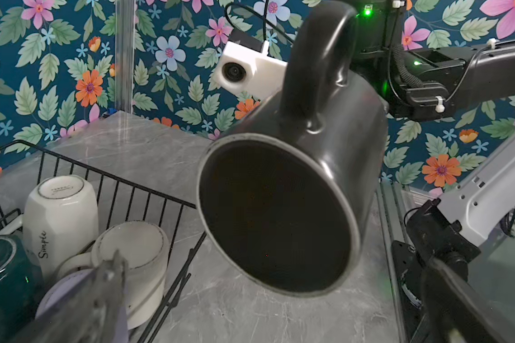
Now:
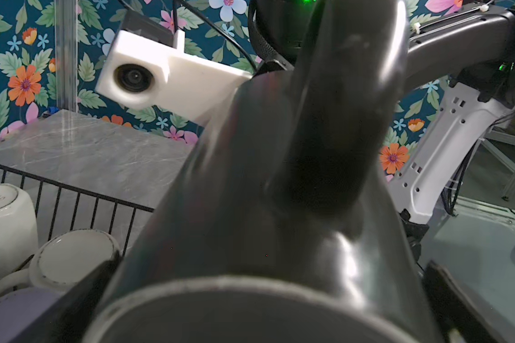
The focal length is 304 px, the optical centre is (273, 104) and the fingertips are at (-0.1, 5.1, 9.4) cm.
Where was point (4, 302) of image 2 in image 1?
[72, 278]
